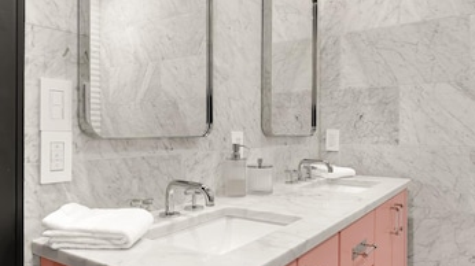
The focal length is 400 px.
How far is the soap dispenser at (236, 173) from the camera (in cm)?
150.5
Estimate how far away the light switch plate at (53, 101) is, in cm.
97.4
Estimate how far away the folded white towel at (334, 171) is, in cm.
201.0
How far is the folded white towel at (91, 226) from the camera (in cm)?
87.3
